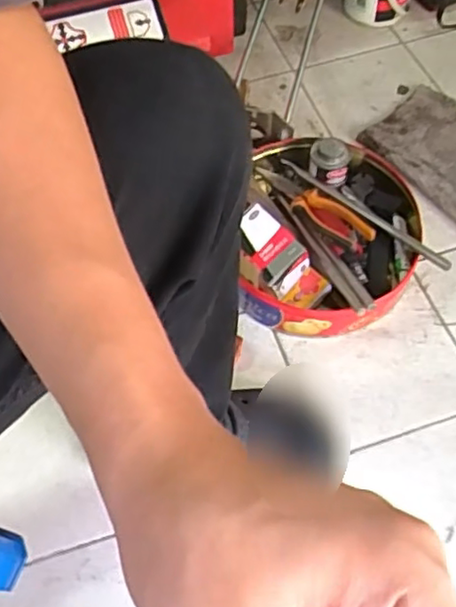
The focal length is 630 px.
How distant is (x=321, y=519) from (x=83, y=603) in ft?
1.809

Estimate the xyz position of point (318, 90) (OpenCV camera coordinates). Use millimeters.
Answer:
(145, -338, 976)

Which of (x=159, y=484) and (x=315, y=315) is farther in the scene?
(x=315, y=315)

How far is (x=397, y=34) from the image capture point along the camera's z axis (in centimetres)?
104.2

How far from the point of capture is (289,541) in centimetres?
16.5

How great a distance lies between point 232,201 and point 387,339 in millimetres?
471

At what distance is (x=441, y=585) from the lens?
0.164m

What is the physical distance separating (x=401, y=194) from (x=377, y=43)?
36.3 cm

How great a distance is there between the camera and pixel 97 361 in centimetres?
19.3

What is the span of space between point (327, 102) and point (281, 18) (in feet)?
0.740

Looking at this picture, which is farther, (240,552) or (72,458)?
(72,458)

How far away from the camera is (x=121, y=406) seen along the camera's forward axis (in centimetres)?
18.8

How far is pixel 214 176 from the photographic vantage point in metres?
0.318

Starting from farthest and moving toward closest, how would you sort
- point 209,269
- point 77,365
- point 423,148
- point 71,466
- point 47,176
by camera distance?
point 423,148 → point 71,466 → point 209,269 → point 47,176 → point 77,365

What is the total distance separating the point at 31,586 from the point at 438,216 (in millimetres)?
653

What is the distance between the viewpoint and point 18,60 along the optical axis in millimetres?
236

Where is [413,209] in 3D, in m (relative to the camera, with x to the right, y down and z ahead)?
(0.244, -0.125, 0.829)

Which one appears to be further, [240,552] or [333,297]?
[333,297]

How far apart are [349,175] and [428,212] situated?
11.8cm

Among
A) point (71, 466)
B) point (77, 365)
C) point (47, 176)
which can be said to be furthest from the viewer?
point (71, 466)

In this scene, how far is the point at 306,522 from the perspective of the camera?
0.548 ft

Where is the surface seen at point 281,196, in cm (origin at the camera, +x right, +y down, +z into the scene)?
(7.0, -14.2, 82.1)

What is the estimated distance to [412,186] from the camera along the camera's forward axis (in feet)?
2.845
